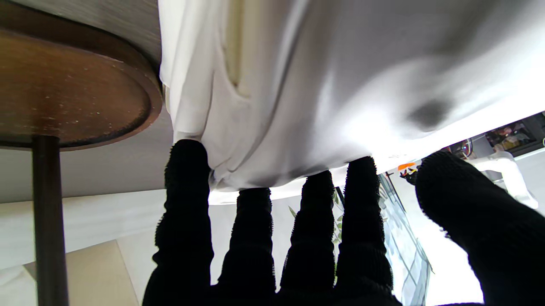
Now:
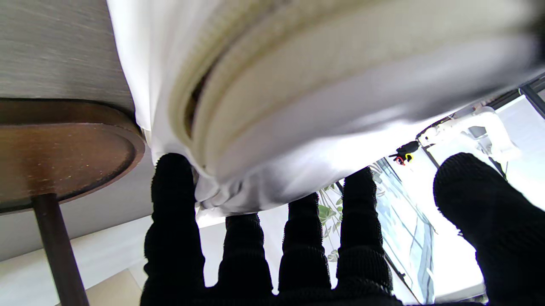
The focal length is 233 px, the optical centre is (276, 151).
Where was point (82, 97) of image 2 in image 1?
[108, 28]
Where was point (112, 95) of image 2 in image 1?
[140, 36]
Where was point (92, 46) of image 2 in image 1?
out of view
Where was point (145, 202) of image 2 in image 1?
[151, 174]
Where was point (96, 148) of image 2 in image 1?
[111, 94]
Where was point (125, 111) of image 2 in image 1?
[150, 59]
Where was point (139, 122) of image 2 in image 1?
[162, 76]
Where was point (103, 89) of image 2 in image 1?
[133, 25]
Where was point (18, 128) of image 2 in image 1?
[31, 42]
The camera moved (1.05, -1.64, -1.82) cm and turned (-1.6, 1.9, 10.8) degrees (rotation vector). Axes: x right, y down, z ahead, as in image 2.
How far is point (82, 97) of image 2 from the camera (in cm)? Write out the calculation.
Match in image 1: (108, 28)
Lens distortion: small
Corrected for the turn = (108, 28) rotated by (1.6, -1.9, -10.8) degrees = (72, 52)
Shift in y = 52 - 97 = -45 px
Pixels from centre = 52 - 151 = -99 px
Depth = (focal length * move down - pixels from centre * move ahead) / shift = (233 * (-1.64) - (-99) * (-1.82)) / (-45) = (-382.12 - 180.18) / (-45) = -562.3 / (-45) = 12.5 cm
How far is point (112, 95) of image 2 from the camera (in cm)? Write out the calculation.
Match in image 1: (140, 36)
Lens distortion: small
Corrected for the turn = (140, 36) rotated by (1.6, -1.9, -10.8) degrees = (107, 55)
Shift in y = 55 - 95 = -40 px
Pixels from centre = 55 - 151 = -96 px
Depth = (focal length * move down - pixels from centre * move ahead) / shift = (233 * (-1.64) - (-96) * (-1.82)) / (-40) = (-382.12 - 174.72) / (-40) = -556.84 / (-40) = 13.9 cm
